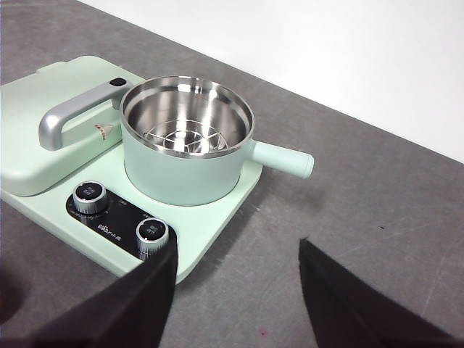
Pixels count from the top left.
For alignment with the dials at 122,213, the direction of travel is left.
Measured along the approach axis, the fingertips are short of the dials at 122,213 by 22.1cm.
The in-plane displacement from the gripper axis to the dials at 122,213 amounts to 12.9cm to the left and 10.2cm down.
